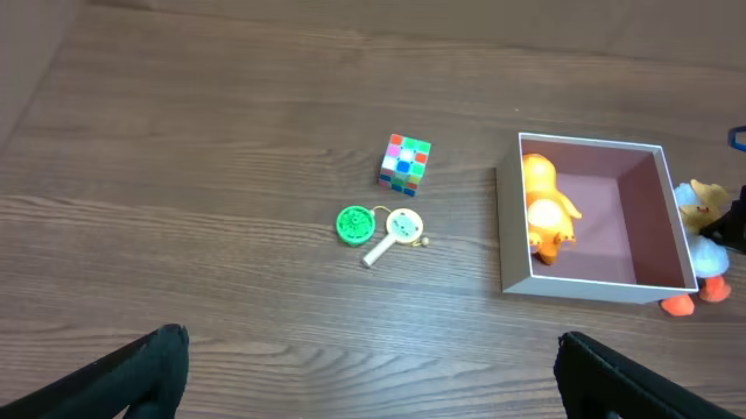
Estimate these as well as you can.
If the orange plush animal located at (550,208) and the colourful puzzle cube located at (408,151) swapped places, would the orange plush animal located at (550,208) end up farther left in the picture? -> Yes.
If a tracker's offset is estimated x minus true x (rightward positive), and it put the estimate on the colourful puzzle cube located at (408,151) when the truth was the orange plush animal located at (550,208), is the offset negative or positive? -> Negative.
